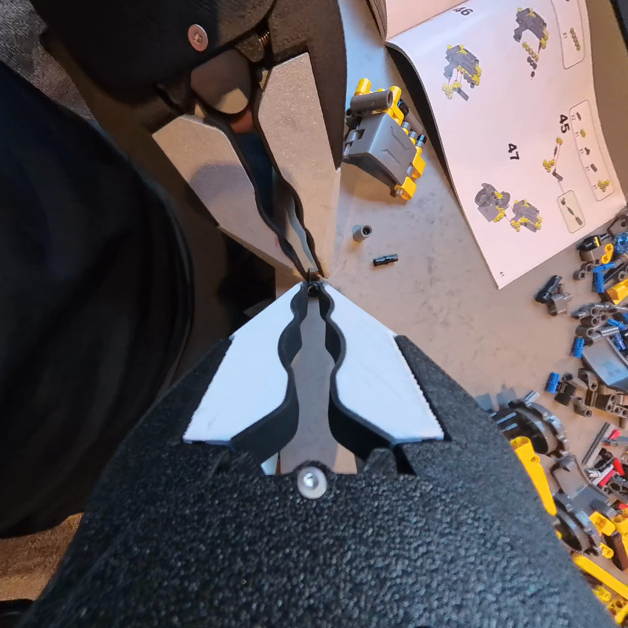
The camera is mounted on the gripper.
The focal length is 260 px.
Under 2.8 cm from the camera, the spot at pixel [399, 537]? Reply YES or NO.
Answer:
NO.
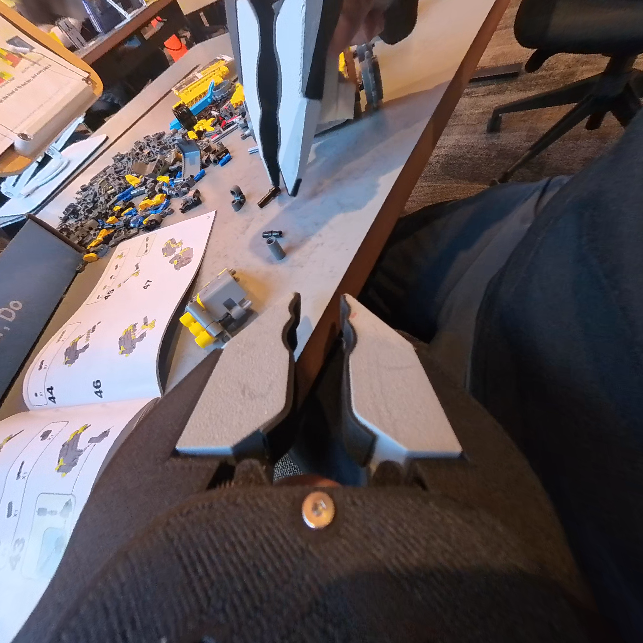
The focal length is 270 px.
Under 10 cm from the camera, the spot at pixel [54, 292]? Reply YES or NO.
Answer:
NO.
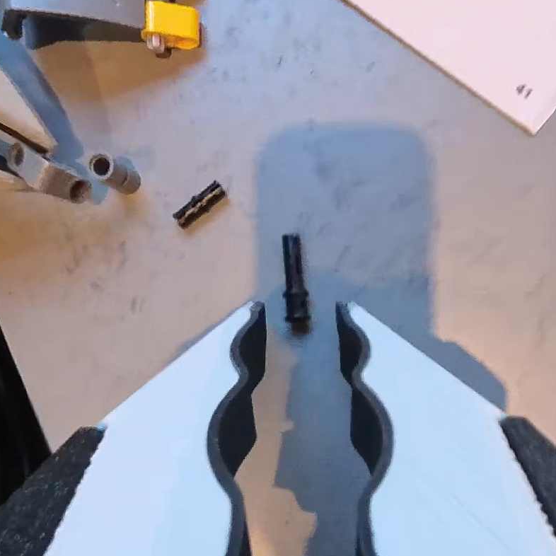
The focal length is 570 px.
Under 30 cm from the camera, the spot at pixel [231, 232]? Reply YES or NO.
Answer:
YES.
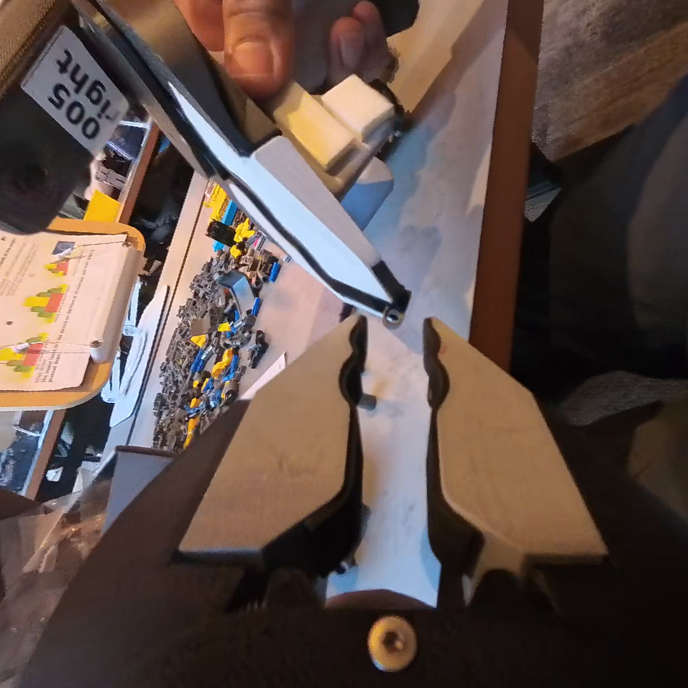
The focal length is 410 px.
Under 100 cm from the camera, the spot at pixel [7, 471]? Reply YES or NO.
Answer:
NO.
